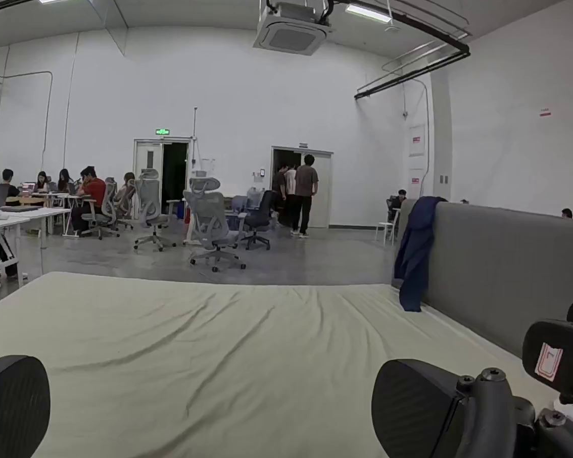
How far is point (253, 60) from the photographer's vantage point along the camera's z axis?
677.6 cm

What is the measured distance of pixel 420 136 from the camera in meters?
7.636

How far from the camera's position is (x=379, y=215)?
835.7 cm

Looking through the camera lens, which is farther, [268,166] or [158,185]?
[268,166]

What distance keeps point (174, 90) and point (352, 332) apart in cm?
722.2

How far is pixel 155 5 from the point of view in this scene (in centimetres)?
489.3

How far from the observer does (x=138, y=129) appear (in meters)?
6.207

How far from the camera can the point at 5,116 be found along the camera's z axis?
191.88 inches

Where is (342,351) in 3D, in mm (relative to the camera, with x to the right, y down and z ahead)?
(202, 405, 912)

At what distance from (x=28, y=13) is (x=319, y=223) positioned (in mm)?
9603

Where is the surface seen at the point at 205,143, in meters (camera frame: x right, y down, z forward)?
(-1.964, -2.158, 6.751)

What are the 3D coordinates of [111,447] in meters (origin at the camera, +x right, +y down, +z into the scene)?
(-0.305, 0.439, 0.381)

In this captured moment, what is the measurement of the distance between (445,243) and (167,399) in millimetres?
1298

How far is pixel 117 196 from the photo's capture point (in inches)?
180.10

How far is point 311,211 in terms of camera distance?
7.875 m

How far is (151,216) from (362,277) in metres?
3.006

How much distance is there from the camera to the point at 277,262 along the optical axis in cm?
401.1

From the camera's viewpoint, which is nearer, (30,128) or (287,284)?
(287,284)

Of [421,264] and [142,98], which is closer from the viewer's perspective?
[421,264]

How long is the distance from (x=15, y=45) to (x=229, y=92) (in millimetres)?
6882

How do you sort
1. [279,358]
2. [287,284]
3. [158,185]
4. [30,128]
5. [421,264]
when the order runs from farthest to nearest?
[30,128]
[158,185]
[287,284]
[421,264]
[279,358]

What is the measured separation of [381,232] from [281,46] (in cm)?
574.8

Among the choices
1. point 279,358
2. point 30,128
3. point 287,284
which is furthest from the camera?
point 30,128
